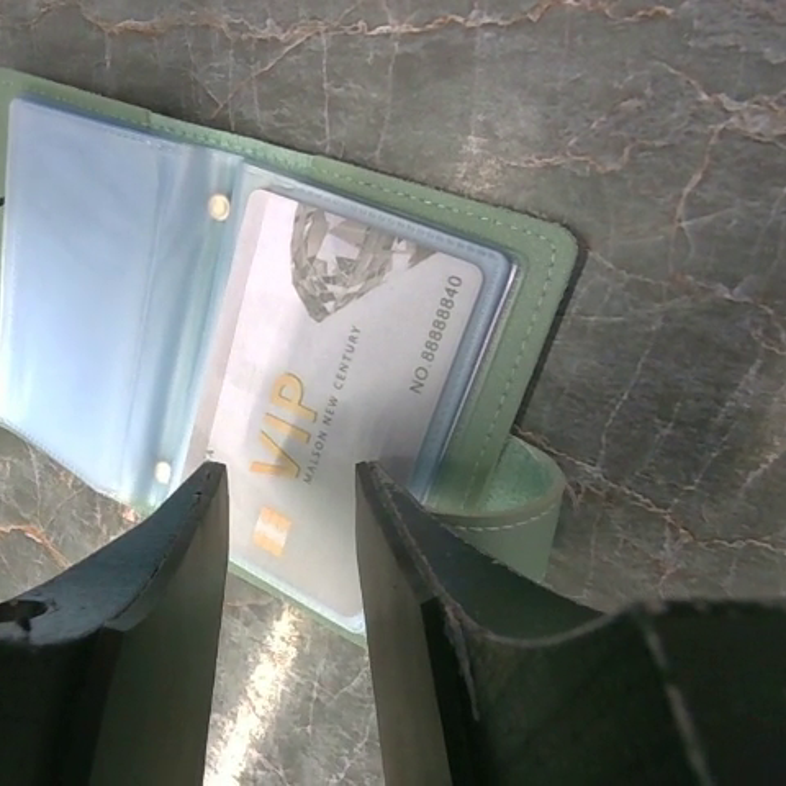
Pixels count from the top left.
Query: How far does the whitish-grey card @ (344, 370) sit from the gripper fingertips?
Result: roughly 25 millimetres
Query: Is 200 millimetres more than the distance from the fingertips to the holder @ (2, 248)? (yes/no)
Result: Yes.
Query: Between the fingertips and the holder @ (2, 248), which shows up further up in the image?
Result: The holder @ (2, 248).
